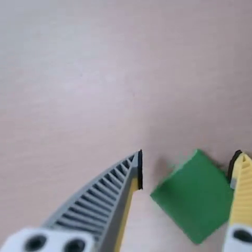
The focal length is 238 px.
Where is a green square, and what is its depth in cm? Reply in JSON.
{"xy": [194, 202], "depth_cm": 13.1}
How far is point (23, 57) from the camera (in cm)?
16.2
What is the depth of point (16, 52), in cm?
16.3
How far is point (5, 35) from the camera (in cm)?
16.3
